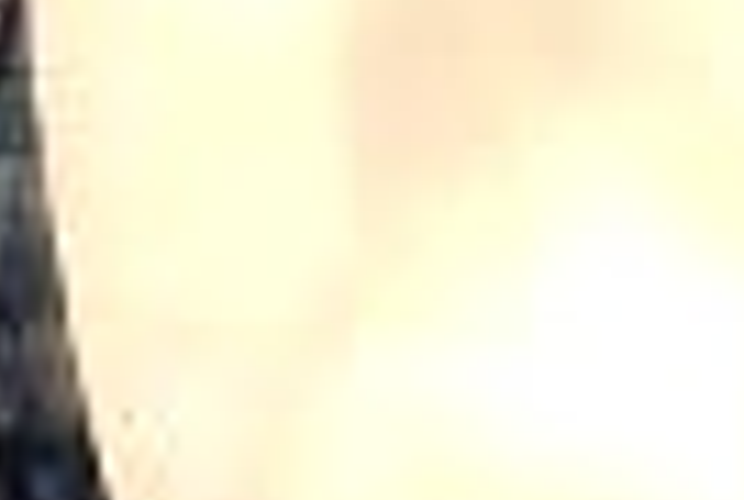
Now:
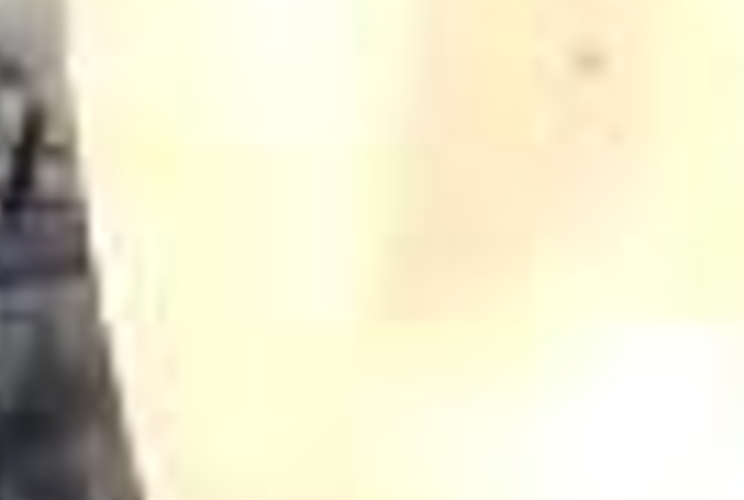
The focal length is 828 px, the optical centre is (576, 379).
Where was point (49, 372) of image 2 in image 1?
[20, 253]
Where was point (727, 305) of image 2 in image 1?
[703, 122]
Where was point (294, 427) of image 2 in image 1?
[236, 259]
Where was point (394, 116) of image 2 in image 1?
out of view
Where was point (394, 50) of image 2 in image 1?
out of view
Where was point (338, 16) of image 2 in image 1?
out of view
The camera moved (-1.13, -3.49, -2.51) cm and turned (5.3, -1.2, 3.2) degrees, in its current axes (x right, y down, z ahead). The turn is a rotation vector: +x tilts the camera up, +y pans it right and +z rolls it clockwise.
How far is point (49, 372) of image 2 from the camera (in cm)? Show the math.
In image 1: (20, 253)
Lens distortion: too large to triangulate
Depth by eye: about 148.5 cm
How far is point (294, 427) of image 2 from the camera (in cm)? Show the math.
In image 1: (236, 259)
Lens distortion: too large to triangulate
Depth by eye: about 37.8 cm
